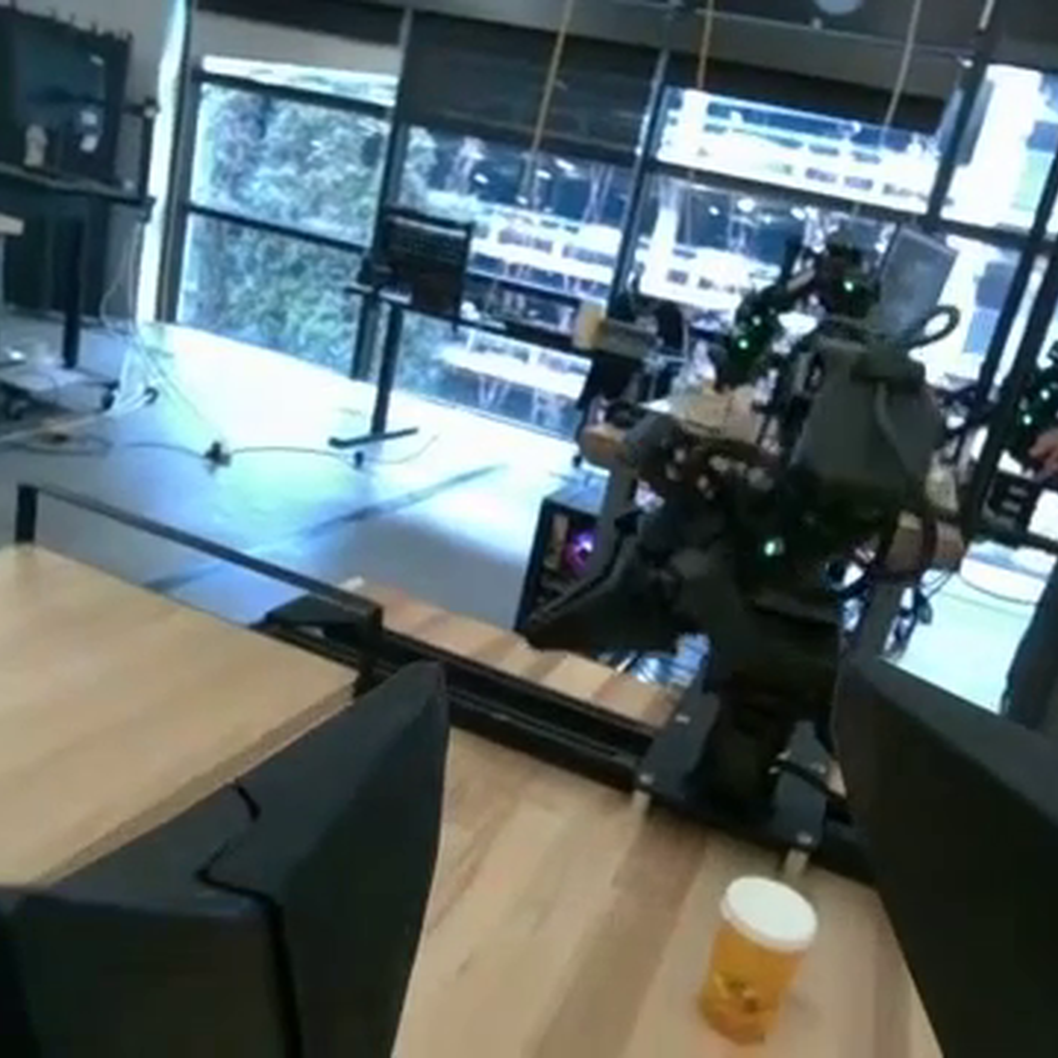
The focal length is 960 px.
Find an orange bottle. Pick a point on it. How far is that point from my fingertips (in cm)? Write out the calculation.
Where the fingertips would meet: pixel (641, 705), depth ≈ 11.0 cm
Orange bottle: pixel (759, 953), depth ≈ 44.9 cm
Ahead = object depth - fingertip depth = 44.9 - 11.0 = 33.9 cm
Right of the fingertips ≈ 8.8 cm
Down from the fingertips ≈ 17.8 cm
Distance = sqrt(ahead^2 + right^2 + down^2) = sqrt(33.9^2 + 8.8^2 + 17.8^2) = 39.3 cm
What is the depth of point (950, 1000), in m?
0.082
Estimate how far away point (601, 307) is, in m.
4.076
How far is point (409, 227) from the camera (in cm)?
445.1
